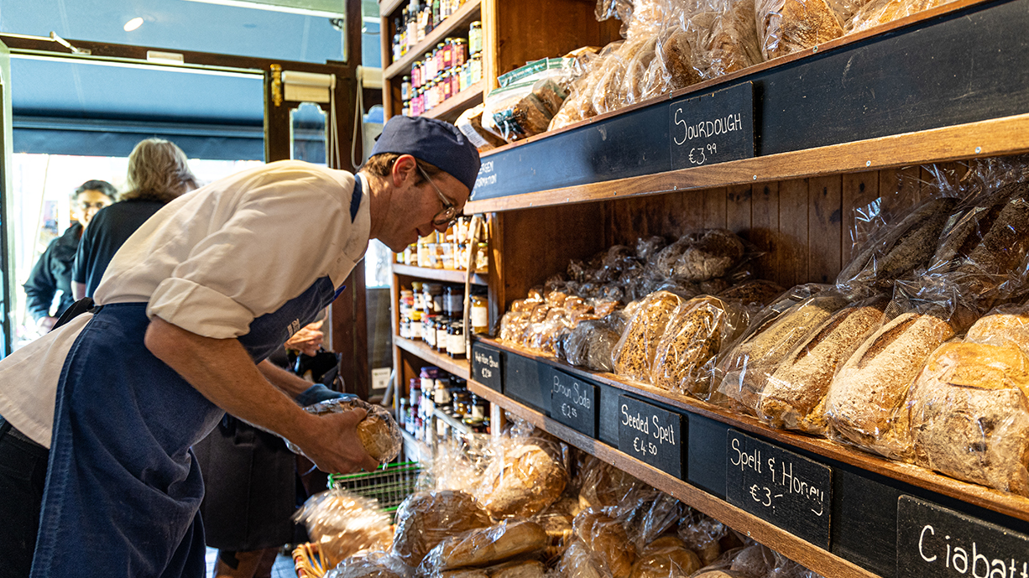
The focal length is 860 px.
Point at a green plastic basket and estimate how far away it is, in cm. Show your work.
Location: (381, 482)
Endpoints: (327, 485), (418, 481)
Size in pixels = sqrt((418 - 327)**2 + (485 - 481)**2) = 91 px
Actual size ~ 27.1 cm
Distance from the camera = focal length * actual size / size in pixels = 860 * 27.1 / 91 = 256.1 cm
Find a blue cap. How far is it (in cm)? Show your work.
Location: (430, 146)
Endpoints: (383, 127), (480, 165)
Size in pixels = sqrt((480 - 383)**2 + (165 - 127)**2) = 104 px
Actual size ~ 20.8 cm
Distance from the camera = focal length * actual size / size in pixels = 860 * 20.8 / 104 = 172.0 cm
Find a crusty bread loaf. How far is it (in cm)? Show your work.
Location: (977, 416)
Endpoints: (943, 344), (1017, 493)
Size in pixels = sqrt((1017 - 943)**2 + (493 - 344)**2) = 166 px
Actual size ~ 18.1 cm
Distance from the camera = focal length * actual size / size in pixels = 860 * 18.1 / 166 = 93.8 cm
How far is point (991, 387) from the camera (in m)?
0.92
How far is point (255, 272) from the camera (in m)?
1.35
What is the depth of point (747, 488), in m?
1.19
